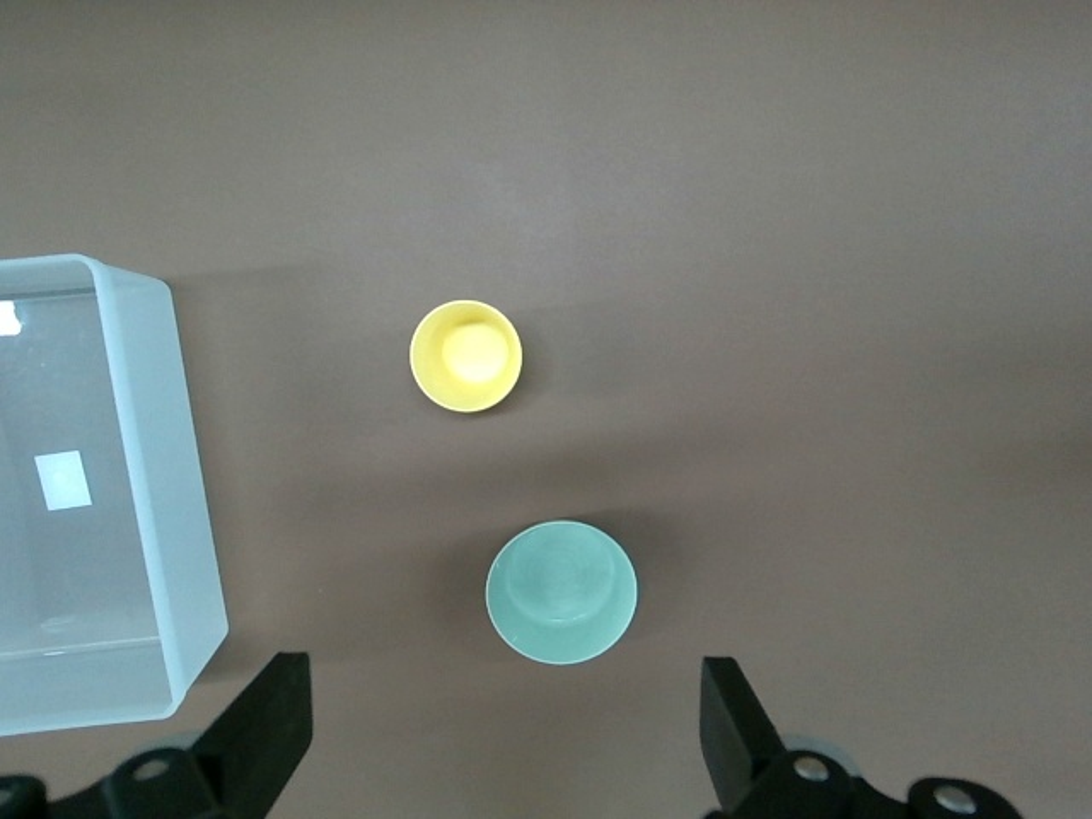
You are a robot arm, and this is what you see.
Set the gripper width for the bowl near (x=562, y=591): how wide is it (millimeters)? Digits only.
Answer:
125
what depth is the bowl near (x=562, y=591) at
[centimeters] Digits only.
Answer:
56.6
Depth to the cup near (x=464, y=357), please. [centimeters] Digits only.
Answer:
53.0
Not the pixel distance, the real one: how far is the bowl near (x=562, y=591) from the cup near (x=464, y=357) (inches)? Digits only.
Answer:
8.5
